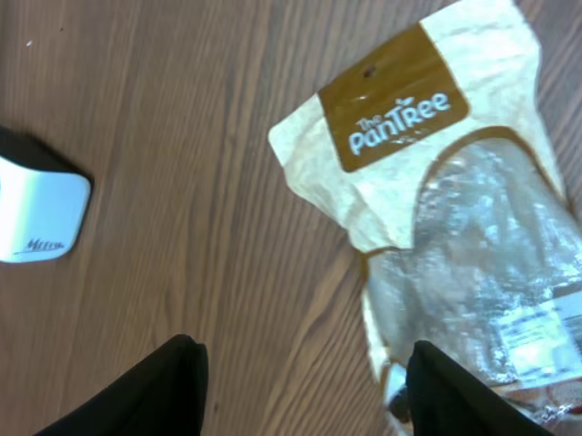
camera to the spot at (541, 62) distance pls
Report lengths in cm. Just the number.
20.1
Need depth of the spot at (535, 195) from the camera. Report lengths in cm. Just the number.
19.2
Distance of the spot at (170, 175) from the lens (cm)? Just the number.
31.8
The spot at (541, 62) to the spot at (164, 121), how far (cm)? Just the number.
25.7
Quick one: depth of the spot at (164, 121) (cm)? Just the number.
31.3
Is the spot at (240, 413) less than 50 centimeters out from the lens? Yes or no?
yes
